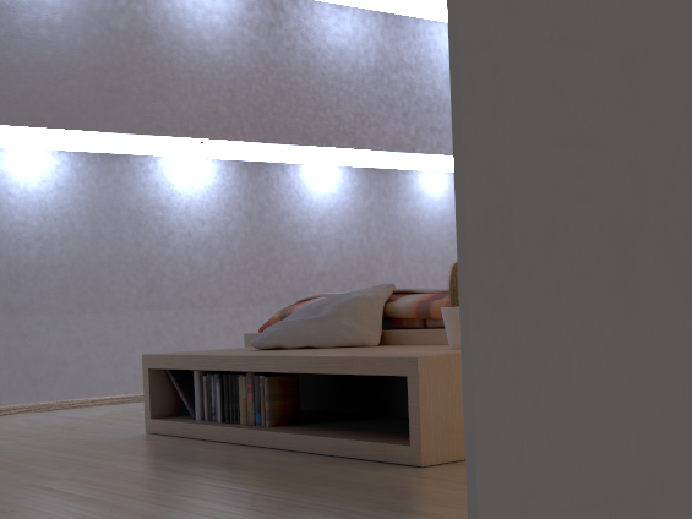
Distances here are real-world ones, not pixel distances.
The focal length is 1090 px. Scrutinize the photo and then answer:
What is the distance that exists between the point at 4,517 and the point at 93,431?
1.84 meters

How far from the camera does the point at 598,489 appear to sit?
120 cm

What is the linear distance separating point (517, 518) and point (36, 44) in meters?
4.54

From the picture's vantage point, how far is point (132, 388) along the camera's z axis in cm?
560

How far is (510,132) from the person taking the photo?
1.14m

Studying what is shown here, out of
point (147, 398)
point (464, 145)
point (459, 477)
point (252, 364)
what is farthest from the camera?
point (147, 398)

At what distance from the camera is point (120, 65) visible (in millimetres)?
5436

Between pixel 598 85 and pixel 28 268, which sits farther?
pixel 28 268

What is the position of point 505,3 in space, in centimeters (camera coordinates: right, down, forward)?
(16, -26, 115)

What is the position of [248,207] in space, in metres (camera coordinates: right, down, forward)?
(-0.56, -0.29, 6.17)

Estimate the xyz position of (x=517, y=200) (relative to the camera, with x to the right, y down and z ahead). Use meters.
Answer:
(0.17, -0.06, 1.14)

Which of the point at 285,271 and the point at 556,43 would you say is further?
the point at 285,271

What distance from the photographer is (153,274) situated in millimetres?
5733

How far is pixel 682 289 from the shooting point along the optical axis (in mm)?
1325

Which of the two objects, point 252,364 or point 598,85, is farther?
point 252,364

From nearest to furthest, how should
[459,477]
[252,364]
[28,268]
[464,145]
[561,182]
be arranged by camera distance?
[464,145] → [561,182] → [459,477] → [252,364] → [28,268]

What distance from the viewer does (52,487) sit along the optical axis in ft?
9.29

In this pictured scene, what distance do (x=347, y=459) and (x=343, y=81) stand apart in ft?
11.8

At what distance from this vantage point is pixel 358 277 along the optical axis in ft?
21.9

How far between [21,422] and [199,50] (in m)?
2.21

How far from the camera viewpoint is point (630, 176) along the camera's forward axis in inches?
50.0

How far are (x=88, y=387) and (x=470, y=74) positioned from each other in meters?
4.64

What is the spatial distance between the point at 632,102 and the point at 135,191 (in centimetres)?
465
